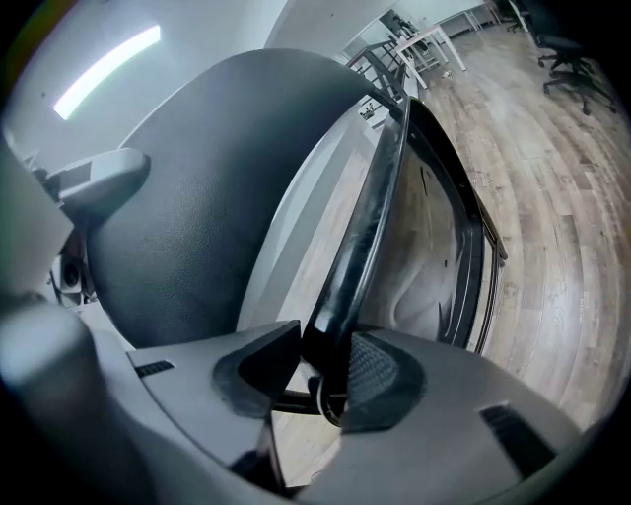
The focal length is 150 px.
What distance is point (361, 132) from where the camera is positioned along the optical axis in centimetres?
31.6
